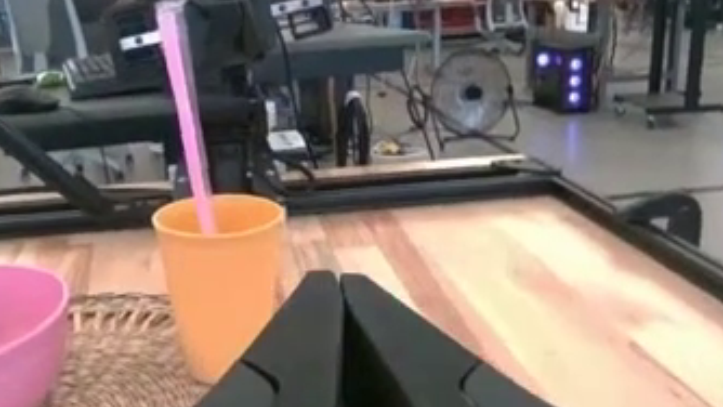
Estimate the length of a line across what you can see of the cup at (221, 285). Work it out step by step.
Actual size ≈ 6.7 cm
Edge pixels: (169, 297), (277, 274)
Size in the image = sqrt((277 - 169)^2 + (297 - 274)^2) = 110 px
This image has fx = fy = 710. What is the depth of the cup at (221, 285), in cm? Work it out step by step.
Depth = focal length * actual size / size in the image = 710 * 6.7 / 110 = 43.2 cm
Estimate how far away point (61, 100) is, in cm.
119.0
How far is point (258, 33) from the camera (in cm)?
56.6
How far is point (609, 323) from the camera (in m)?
0.502
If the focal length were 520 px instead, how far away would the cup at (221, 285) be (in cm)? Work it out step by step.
Depth = focal length * actual size / size in the image = 520 * 6.7 / 110 = 31.7 cm
